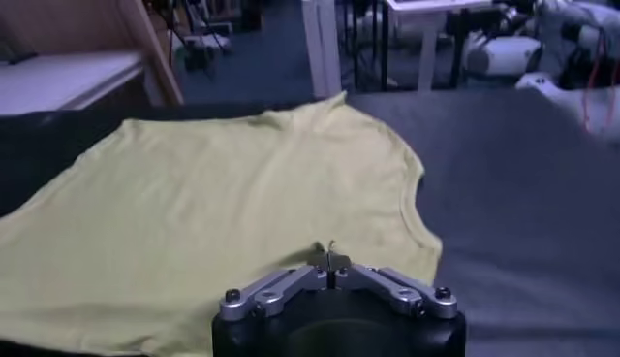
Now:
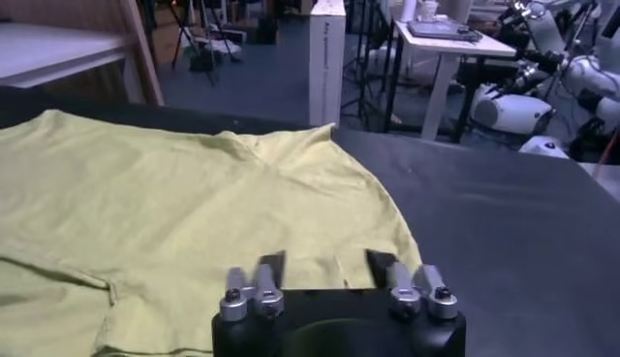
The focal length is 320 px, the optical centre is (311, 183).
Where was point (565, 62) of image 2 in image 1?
[540, 1]
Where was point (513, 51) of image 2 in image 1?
[490, 1]
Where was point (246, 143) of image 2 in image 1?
[284, 117]
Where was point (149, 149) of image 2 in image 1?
[213, 135]
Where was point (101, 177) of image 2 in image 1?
[189, 159]
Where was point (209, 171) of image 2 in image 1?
[264, 142]
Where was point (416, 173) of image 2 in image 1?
[415, 117]
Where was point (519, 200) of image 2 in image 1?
[493, 123]
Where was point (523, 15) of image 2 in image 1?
out of view
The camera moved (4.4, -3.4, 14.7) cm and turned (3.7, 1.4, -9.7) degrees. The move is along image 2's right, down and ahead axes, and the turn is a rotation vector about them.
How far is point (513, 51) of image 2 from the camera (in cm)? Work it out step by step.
Same point in image 1: (490, 1)
Lens distortion: small
Without the rotation = (490, 1) rotated by (-3.7, -1.4, 9.7) degrees = (500, 60)
Disparity in x = 500 - 513 = -13 px
Pixels from centre = 500 - 311 = 189 px
Depth = (focal length * move right - pixels from centre * move ahead) / disparity = (320 * 4.4 - 189 * 14.7) / (-13) = (1408 - 2778.3) / (-13) = -1370.3 / (-13) = 105.4 cm
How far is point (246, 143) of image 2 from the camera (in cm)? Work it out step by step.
Same point in image 1: (284, 117)
Lens distortion: small
Without the rotation = (284, 117) rotated by (-3.7, -1.4, 9.7) degrees = (286, 134)
Disparity in x = 286 - 246 = 40 px
Pixels from centre = 286 - 311 = -25 px
Depth = (focal length * move right - pixels from centre * move ahead) / disparity = (320 * 4.4 - (-25) * 14.7) / 40 = (1408 - (-367.5)) / 40 = 1775.5 / 40 = 44.4 cm
